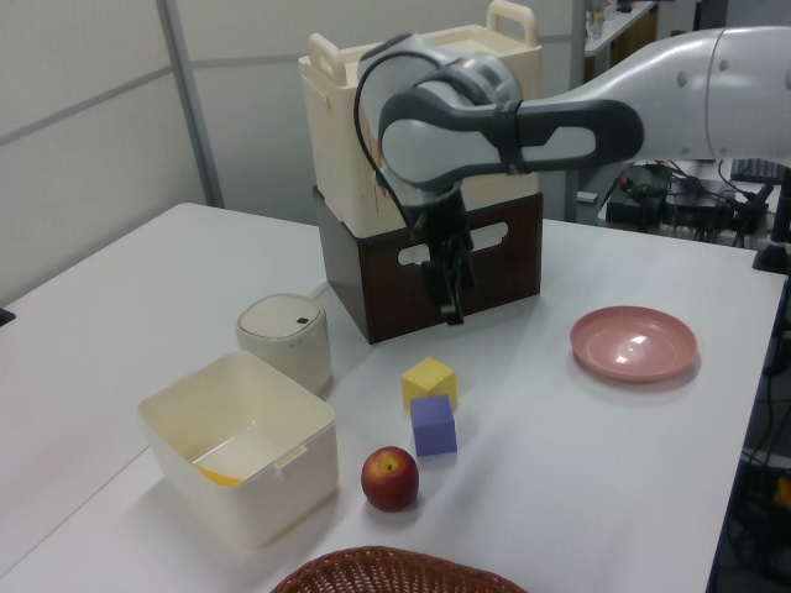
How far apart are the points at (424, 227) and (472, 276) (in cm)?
14.4
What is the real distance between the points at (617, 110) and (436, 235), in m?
0.31
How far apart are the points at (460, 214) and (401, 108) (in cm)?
21.4
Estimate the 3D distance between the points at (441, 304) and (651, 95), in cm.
36.6
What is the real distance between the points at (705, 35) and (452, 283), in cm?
40.3
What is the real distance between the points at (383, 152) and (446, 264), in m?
0.22
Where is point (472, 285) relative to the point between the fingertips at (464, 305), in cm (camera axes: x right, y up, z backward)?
1.5, 2.6, -3.2
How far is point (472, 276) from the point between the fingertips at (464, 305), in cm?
4.8
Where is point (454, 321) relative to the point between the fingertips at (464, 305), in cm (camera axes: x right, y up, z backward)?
-1.7, -1.9, 4.9
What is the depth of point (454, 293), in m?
0.92
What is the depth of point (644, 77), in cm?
63.4
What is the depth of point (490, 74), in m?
0.77
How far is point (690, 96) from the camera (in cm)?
62.0
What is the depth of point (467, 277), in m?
1.02
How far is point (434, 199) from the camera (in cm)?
87.3
